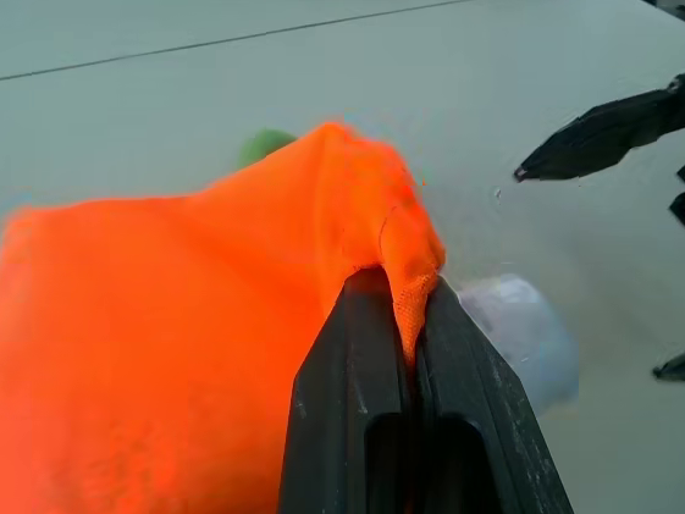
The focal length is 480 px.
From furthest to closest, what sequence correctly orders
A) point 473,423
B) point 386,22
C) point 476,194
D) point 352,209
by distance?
point 386,22 > point 476,194 > point 352,209 > point 473,423

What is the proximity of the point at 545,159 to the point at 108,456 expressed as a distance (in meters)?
0.165

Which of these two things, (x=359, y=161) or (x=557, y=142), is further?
(x=557, y=142)

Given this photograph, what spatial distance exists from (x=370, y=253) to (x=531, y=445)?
3.8cm

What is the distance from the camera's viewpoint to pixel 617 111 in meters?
0.179

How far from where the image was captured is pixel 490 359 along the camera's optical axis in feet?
0.224

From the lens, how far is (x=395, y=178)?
0.287ft

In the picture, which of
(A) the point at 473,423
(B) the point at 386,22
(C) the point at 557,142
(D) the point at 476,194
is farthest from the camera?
(B) the point at 386,22

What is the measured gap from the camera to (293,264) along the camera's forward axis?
0.122 meters

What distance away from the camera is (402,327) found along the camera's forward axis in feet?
0.235

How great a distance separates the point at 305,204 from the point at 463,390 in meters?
0.068

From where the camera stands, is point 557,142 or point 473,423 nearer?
point 473,423

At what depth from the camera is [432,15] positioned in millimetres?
436

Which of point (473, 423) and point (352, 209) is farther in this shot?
point (352, 209)

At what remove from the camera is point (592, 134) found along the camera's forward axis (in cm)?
17.7

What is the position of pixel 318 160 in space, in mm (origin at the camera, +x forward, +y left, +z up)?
(120, 6, 24)

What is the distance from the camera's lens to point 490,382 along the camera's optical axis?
0.065 m

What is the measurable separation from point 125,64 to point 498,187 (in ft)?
0.753

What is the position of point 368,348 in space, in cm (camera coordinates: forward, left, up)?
(6.9, -0.4, -1.3)

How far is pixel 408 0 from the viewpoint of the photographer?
44.7cm

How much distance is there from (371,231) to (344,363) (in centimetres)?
2.6

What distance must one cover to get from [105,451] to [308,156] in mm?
81

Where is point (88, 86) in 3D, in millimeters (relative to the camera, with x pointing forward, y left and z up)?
(256, 138, 93)
